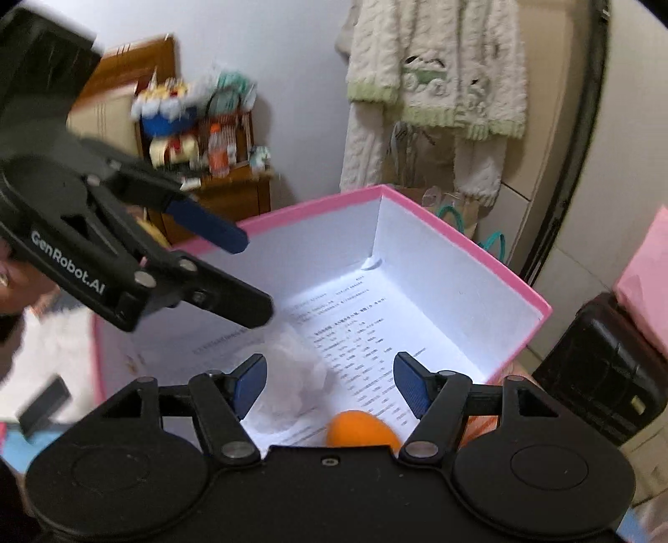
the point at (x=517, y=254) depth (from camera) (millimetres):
1022
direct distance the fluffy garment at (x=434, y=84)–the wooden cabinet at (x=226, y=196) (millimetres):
734
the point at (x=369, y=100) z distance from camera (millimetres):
651
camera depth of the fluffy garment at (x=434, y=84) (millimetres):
635
